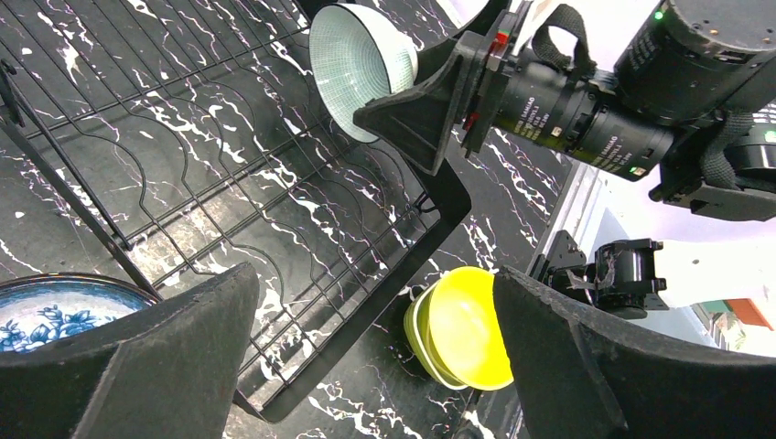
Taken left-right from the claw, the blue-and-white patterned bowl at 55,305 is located 6.7 inches left.
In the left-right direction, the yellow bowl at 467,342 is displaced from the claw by 3.6 inches right.
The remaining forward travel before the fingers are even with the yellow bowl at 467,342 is 3.3 inches.
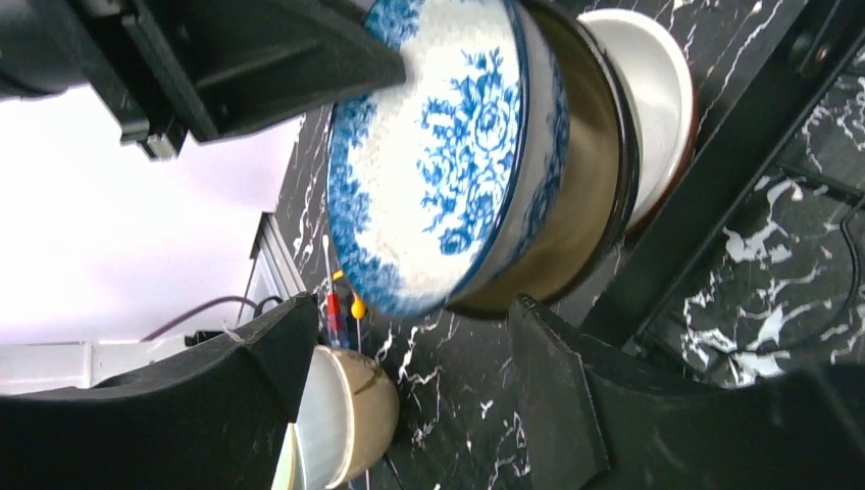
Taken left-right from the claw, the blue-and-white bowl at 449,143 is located 0.6 inches right.
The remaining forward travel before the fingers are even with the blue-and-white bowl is 1.9 inches.
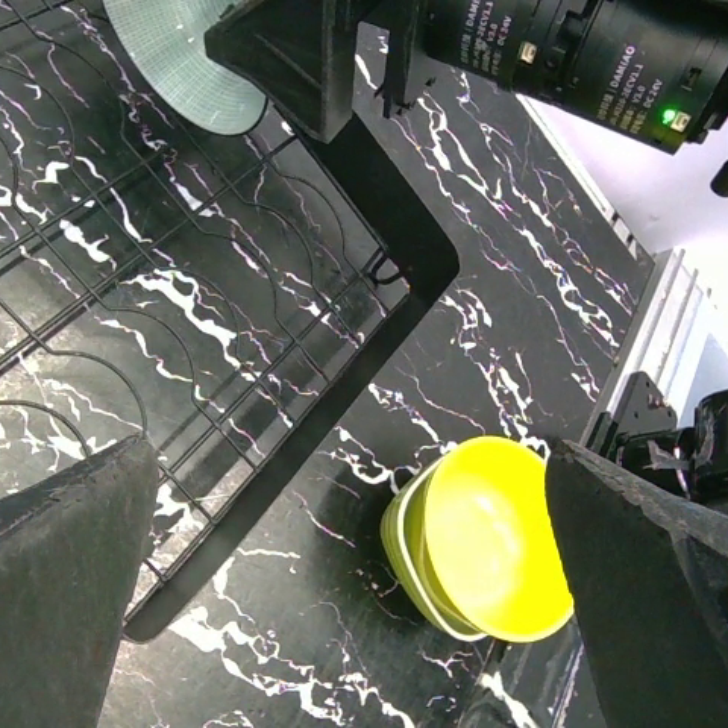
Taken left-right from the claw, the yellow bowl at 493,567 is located 3.3 inches right.
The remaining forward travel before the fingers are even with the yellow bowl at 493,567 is 3.3 inches.
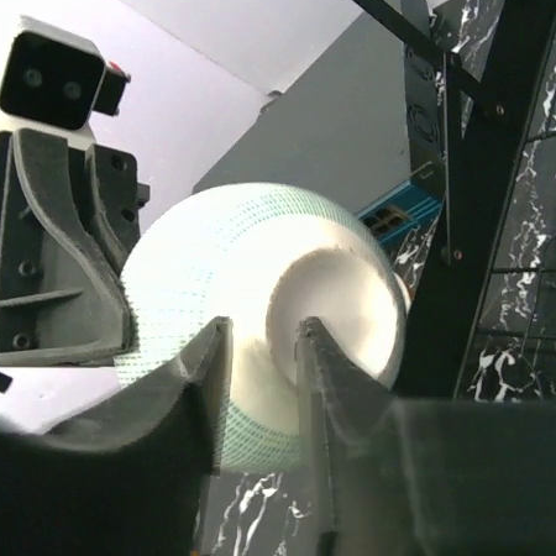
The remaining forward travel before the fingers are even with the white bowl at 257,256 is 0.8 inches.
